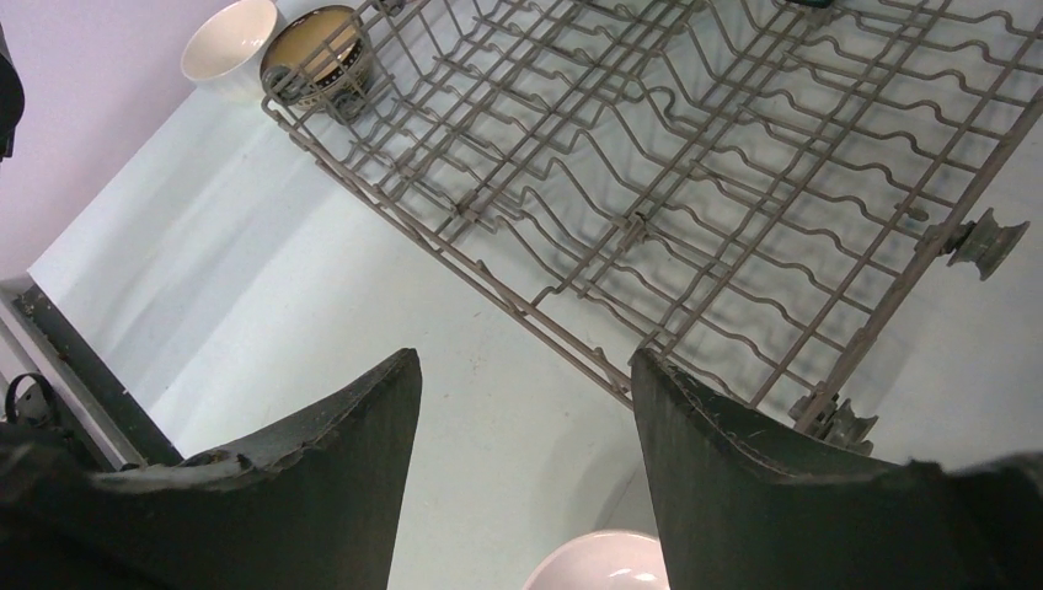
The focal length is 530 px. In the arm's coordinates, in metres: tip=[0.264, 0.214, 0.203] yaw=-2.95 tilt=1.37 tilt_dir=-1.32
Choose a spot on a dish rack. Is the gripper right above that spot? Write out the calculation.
Dish rack: at (689, 171)
Going straight down, the gripper lands at: (629, 469)
Offset right in the image ~ 0.064 m
Offset up in the image ~ 0.199 m
Image right, in the arm's axes = (cos(yaw), sin(yaw)) = (cos(-2.95), sin(-2.95)) = (-0.982, -0.190)
Image up, in the arm's axes = (-sin(yaw), cos(yaw)) = (0.190, -0.982)
Move = offset right * image right + offset up * image up = 0.064 * (-0.982, -0.190) + 0.199 * (0.190, -0.982) = (-0.025, -0.208) m
Goal = tip + move = (0.264, 0.214) + (-0.025, -0.208) = (0.239, 0.006) m
Distance to move = sqrt((-0.025)**2 + (-0.208)**2) = 0.209 m
Lined up (within 0.02 m)? 0.209 >= 0.02, so no
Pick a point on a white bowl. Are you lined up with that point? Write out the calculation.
White bowl: at (610, 559)
Going straight down, the gripper lands at: (629, 469)
Offset right in the image ~ -0.011 m
Offset up in the image ~ -0.049 m
Image right, in the arm's axes = (cos(yaw), sin(yaw)) = (cos(-2.95), sin(-2.95)) = (-0.982, -0.190)
Image up, in the arm's axes = (-sin(yaw), cos(yaw)) = (0.190, -0.982)
Move = offset right * image right + offset up * image up = -0.011 * (-0.982, -0.190) + (-0.049) * (0.190, -0.982) = (0.001, 0.050) m
Goal = tip + move = (0.264, 0.214) + (0.001, 0.050) = (0.265, 0.264) m
Distance to move = sqrt(0.001**2 + 0.050**2) = 0.050 m
Lined up (within 0.02 m)? 0.050 >= 0.02, so no
